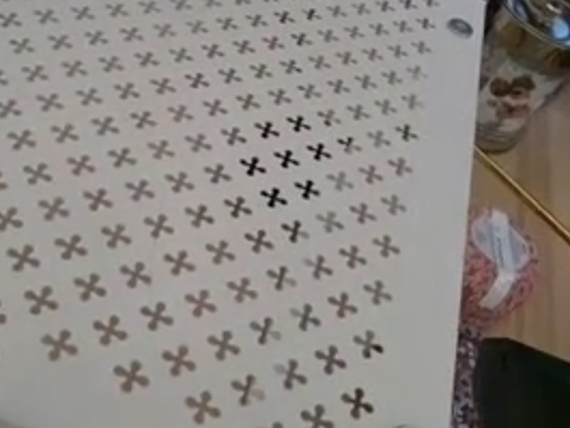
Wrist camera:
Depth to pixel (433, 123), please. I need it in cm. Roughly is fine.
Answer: The camera is 23cm from pixel (433, 123).
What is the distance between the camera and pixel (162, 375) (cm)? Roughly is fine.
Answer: I'd say 15cm.
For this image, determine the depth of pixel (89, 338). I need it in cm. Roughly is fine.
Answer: The camera is 14cm from pixel (89, 338).
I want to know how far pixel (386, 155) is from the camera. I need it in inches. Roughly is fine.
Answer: Roughly 9in from the viewpoint.
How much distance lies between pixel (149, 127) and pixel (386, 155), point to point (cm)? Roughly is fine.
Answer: Somewhere around 7cm.
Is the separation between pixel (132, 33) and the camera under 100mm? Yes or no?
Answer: no
